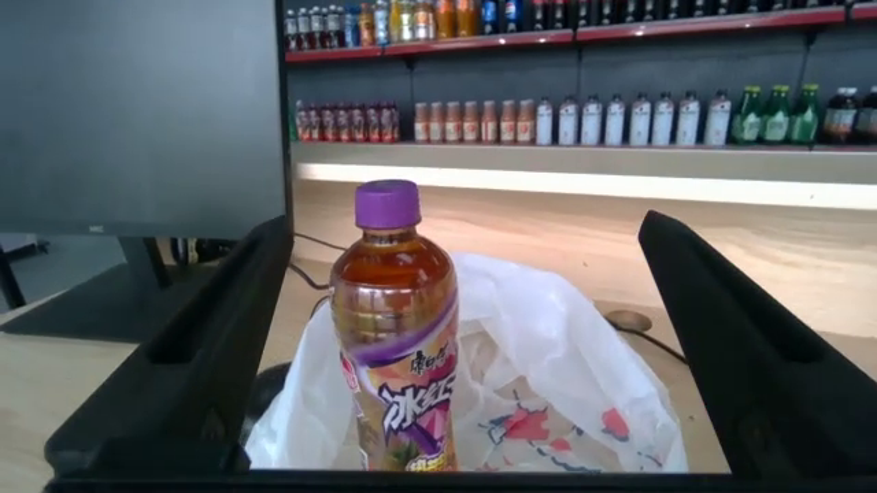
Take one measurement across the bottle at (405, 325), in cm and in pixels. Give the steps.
Actual span ≈ 6.1 cm
Endpoints: (335, 327), (457, 325)
Span in pixels = √((457 − 335)² + (327 − 325)²) = 122 px
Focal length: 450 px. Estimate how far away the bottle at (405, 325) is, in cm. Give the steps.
Depth = focal length × actual span / span in pixels = 450 × 6.1 / 122 = 22.5 cm
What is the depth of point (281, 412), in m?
0.277
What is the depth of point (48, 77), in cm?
52.0
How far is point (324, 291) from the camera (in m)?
0.611
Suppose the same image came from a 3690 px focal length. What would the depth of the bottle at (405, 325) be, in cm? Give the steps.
Depth = focal length × actual span / span in pixels = 3690 × 6.1 / 122 = 184.5 cm
